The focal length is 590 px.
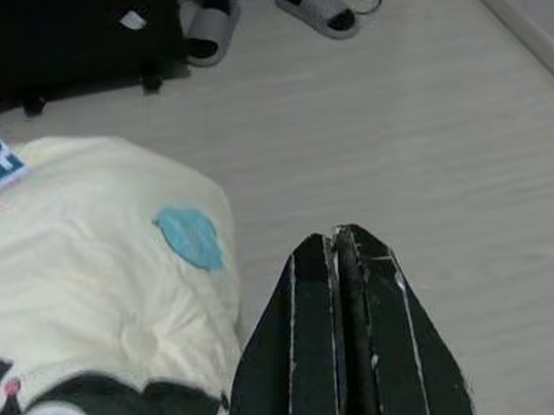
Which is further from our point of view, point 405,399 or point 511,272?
point 511,272

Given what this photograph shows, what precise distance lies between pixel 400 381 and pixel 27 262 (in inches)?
18.86

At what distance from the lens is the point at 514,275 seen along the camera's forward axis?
0.96 meters

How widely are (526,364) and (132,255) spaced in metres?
0.63

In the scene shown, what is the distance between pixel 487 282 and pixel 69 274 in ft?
2.29

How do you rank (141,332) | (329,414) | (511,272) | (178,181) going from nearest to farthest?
(329,414) < (141,332) < (178,181) < (511,272)

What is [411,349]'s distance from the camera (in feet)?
0.25

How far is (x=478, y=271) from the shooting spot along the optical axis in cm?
97.4

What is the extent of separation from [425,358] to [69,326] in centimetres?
42.1

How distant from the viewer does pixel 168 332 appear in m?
0.49

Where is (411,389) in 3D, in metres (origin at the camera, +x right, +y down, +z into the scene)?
(0.016, 0.022, 0.071)

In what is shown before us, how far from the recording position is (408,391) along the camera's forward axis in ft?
0.23

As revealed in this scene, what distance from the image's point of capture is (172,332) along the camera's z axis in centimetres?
49.8

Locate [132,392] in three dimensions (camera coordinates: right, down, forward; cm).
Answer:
(-10.3, 13.3, 42.9)

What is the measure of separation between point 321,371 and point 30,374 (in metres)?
0.40

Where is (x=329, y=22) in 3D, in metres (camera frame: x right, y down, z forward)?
(0.134, -0.465, 1.460)

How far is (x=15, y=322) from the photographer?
0.45 metres

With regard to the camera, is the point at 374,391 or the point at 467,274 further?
the point at 467,274

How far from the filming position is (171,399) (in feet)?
1.46

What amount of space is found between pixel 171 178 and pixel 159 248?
4.34 inches

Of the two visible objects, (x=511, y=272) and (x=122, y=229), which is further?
(x=511, y=272)

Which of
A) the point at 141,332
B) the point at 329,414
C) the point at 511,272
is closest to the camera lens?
the point at 329,414

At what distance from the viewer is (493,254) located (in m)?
0.99
